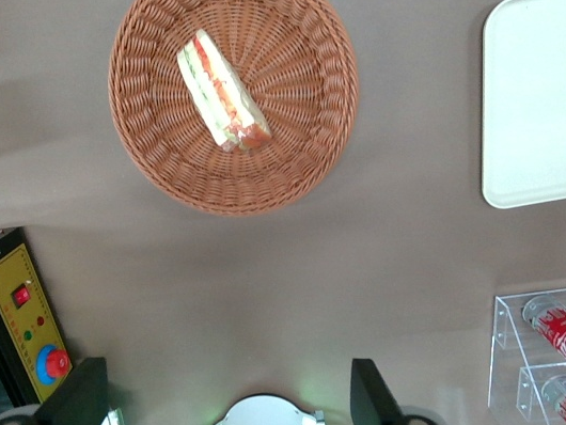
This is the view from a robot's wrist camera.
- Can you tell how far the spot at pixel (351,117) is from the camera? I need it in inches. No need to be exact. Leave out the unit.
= 20
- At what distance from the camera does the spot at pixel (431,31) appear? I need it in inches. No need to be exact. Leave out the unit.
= 21
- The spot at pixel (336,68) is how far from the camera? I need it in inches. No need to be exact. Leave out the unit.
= 19
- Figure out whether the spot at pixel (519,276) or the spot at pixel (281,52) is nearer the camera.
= spot at pixel (281,52)
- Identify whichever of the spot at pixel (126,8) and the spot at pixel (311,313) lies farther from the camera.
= spot at pixel (311,313)
